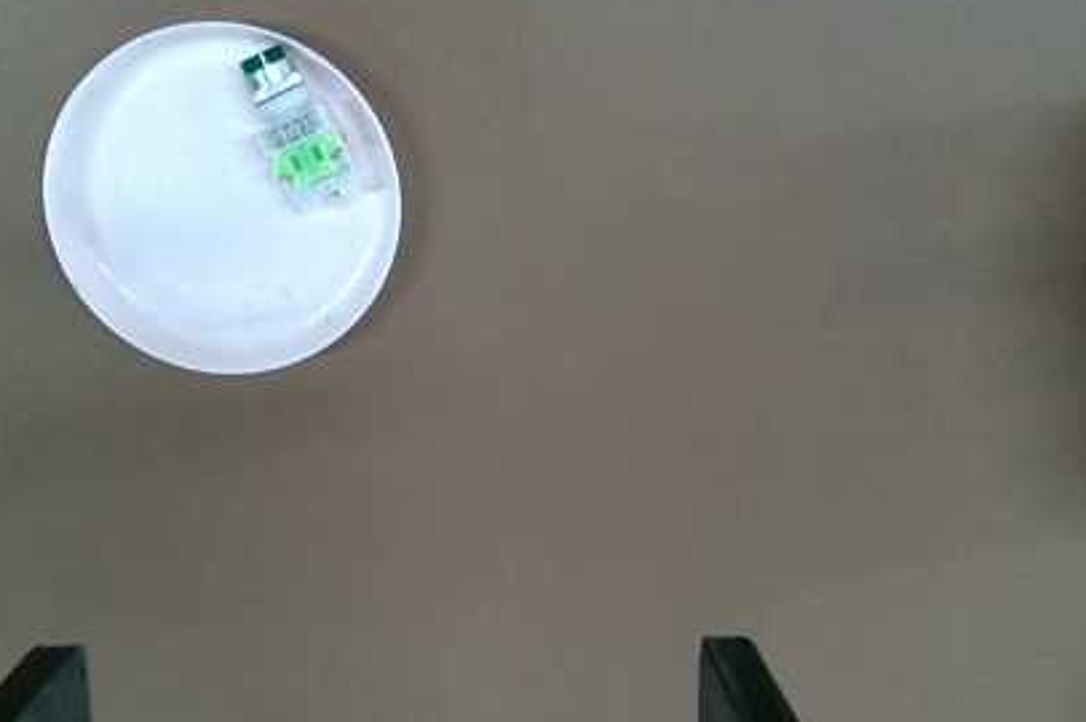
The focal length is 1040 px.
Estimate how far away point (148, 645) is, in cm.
62.4
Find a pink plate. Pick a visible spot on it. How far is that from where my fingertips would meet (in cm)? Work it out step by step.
Where the fingertips would meet: pixel (400, 665), depth ~ 16.4 cm
Pink plate: pixel (151, 303), depth ~ 56.6 cm
Forward = object depth - fingertip depth = 56.6 - 16.4 = 40.2 cm
Right of the fingertips ~ -16.1 cm
Down from the fingertips ~ -4.6 cm
Straight-line distance = sqrt(forward**2 + right**2 + down**2) = sqrt(40.2**2 + (-16.1)**2 + (-4.6)**2) = 43.5 cm
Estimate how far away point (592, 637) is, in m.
0.62
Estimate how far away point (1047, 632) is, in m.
0.62
